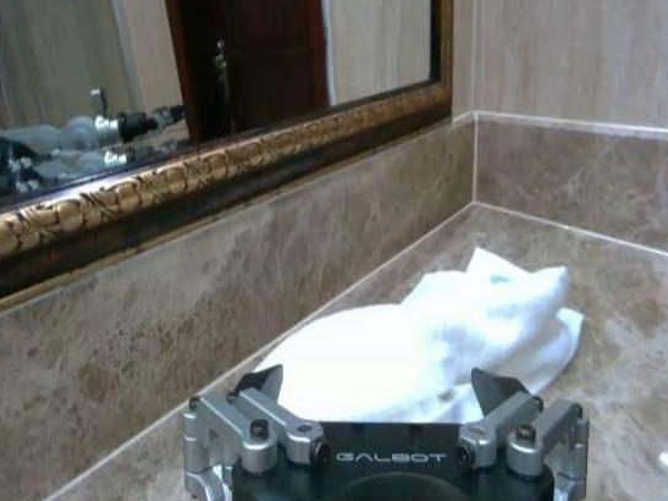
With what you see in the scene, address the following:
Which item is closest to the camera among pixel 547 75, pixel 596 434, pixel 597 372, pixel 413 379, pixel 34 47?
pixel 413 379

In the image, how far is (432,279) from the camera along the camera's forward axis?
0.514 m

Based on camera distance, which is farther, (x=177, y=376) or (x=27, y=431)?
(x=177, y=376)

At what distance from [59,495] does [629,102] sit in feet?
2.326

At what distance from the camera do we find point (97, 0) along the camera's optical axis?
66.04 inches

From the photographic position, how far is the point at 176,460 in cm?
34.8

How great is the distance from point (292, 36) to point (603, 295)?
2.947 ft

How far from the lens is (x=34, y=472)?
1.047 feet

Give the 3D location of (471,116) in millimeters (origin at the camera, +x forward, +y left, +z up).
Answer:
(667, -235, 171)

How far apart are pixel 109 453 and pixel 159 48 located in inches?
53.16

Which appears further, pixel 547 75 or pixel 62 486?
pixel 547 75

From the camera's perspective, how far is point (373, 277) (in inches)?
21.33

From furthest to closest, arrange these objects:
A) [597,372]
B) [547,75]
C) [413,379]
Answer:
1. [547,75]
2. [597,372]
3. [413,379]

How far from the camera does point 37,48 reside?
1.780m

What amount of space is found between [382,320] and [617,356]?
0.263 meters

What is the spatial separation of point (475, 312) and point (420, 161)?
0.292 metres

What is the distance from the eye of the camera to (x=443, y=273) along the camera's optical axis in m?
0.517

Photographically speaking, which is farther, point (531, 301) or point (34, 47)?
point (34, 47)

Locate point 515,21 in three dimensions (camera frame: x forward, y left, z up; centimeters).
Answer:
(59.8, -28.1, 26.6)

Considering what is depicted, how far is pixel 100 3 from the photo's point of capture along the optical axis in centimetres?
165.4

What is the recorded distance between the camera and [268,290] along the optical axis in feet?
1.429

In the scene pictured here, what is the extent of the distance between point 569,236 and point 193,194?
52.2 cm

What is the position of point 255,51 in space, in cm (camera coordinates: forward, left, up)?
(124.7, 24.1, 46.1)
